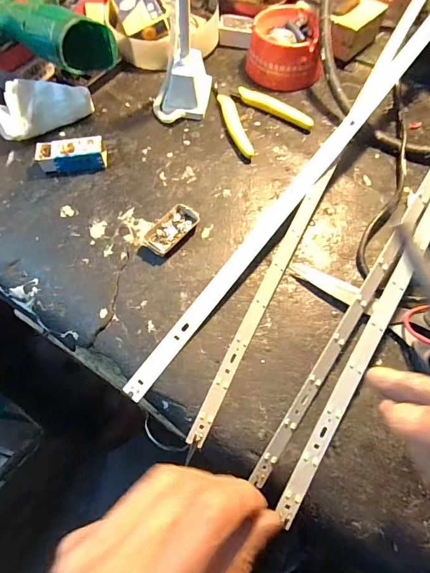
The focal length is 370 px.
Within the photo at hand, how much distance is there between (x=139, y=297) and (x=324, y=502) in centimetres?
19.2

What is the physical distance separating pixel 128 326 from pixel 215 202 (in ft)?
0.449

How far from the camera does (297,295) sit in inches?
11.84

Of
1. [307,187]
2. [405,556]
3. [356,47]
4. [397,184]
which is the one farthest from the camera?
[356,47]

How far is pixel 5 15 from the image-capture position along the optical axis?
0.328 m

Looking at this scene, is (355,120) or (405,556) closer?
(405,556)

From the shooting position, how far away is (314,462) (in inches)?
9.72

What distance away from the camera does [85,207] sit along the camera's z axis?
0.334 meters

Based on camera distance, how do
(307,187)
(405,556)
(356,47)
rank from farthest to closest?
(356,47)
(307,187)
(405,556)

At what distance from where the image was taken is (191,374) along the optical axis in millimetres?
276

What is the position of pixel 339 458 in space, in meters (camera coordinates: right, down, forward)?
(0.083, 0.114, 0.252)

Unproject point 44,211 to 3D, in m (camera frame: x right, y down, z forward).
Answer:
(-0.156, -0.069, 0.335)

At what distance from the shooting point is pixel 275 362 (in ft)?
0.916

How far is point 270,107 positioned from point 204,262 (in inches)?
7.78

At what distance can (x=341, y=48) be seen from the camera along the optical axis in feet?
1.328

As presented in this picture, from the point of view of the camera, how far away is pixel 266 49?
38.3 cm

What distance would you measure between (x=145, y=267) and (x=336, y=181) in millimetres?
199

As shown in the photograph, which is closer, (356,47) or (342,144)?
(342,144)

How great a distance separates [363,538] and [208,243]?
23.2 centimetres

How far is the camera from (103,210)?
1.094ft

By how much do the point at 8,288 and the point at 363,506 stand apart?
1.013 feet

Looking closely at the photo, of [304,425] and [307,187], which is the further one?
[307,187]

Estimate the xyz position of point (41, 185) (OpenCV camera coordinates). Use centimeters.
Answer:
(-16.5, -9.6, 34.7)
